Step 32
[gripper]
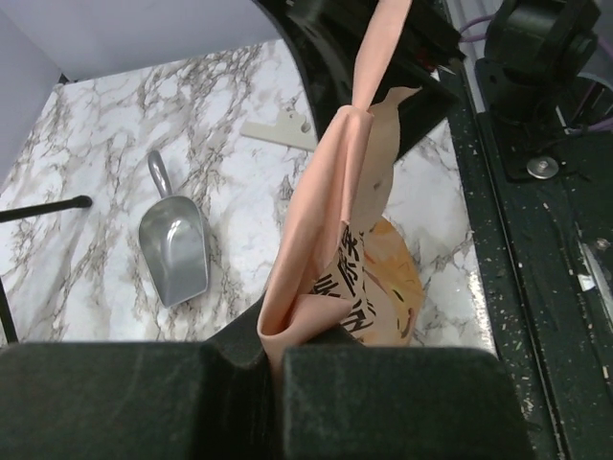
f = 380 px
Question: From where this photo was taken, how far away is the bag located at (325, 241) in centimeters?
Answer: 10.3 centimeters

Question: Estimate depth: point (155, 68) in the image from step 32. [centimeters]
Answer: 67.9 centimeters

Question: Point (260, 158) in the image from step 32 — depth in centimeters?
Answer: 51.0 centimeters

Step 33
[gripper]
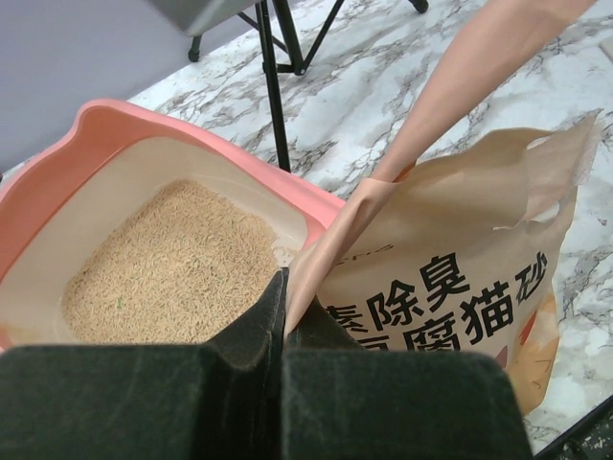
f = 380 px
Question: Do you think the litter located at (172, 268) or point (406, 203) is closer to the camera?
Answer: point (406, 203)

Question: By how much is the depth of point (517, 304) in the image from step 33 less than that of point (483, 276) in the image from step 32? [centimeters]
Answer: 18.9 centimeters

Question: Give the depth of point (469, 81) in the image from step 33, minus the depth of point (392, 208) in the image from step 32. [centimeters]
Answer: -34.6 centimeters

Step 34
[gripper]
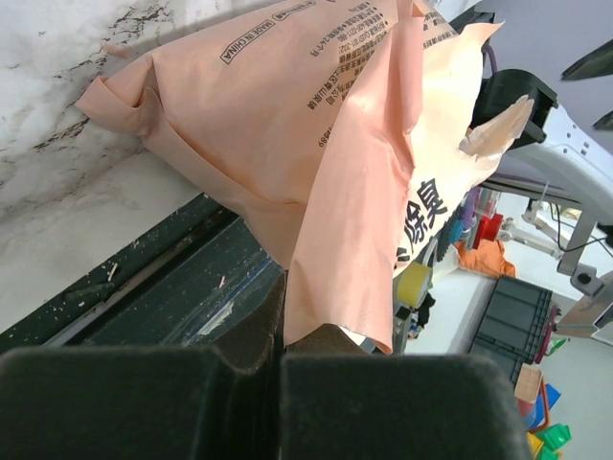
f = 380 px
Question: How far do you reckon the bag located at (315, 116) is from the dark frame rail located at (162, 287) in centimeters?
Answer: 15.6 centimeters

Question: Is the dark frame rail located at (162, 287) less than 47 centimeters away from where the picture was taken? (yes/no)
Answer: yes

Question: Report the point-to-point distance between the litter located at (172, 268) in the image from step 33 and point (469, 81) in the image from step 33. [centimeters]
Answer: 40.6 centimeters

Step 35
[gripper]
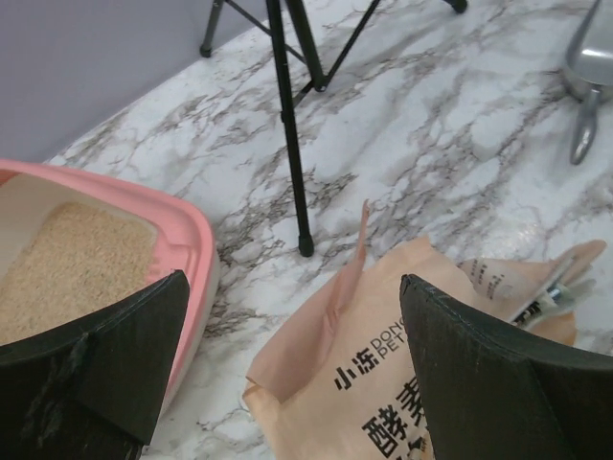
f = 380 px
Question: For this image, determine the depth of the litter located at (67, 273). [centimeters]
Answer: 49.9 centimeters

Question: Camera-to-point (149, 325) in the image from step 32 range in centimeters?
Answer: 42.5 centimeters

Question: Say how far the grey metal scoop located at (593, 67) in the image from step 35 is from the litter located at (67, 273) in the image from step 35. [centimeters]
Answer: 70.7 centimeters

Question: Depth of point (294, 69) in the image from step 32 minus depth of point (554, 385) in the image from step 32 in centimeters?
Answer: 27.4 centimeters

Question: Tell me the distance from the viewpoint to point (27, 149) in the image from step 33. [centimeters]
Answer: 62.2 centimeters

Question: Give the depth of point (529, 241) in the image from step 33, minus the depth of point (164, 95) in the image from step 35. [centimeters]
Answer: -42.4 centimeters

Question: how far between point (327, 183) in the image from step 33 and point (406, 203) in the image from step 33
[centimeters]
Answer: 32.8 centimeters

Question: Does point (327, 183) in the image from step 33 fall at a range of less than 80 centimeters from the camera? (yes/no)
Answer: yes

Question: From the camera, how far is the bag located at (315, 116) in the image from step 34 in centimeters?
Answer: 14.3 centimeters

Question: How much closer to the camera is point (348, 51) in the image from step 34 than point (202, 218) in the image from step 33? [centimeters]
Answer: 31.4 centimeters

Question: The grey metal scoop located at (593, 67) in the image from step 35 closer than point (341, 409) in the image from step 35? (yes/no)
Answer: no

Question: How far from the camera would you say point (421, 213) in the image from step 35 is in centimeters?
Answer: 43.1 centimeters

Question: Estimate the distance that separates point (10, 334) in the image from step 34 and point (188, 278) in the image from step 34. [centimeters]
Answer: 10.2 centimeters

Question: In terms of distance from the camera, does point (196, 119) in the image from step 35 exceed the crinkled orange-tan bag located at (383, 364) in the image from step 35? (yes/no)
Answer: yes

